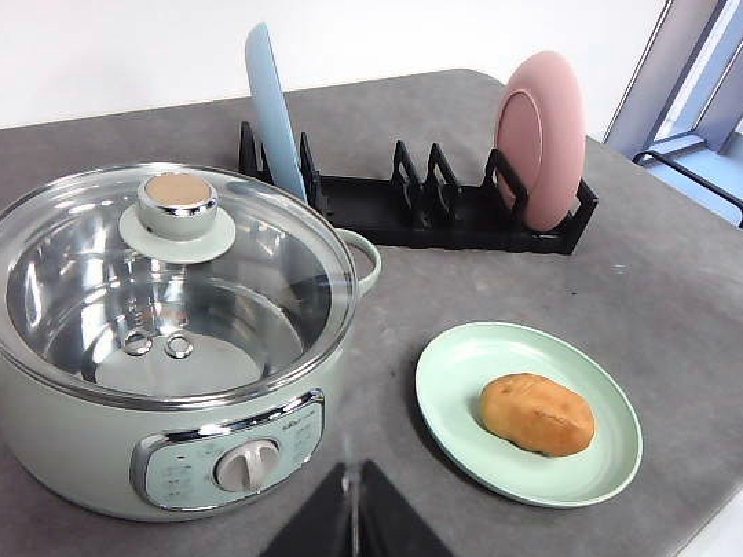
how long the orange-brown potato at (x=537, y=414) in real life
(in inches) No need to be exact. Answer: approximately 4 in
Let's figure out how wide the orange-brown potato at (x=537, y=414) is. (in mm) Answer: approximately 63 mm
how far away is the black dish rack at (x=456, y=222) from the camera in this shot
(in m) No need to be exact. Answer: approximately 0.75 m
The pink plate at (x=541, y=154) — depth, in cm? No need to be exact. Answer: approximately 67 cm
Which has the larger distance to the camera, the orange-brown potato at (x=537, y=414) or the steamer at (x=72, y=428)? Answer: the orange-brown potato
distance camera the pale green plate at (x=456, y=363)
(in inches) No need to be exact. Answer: approximately 24 in
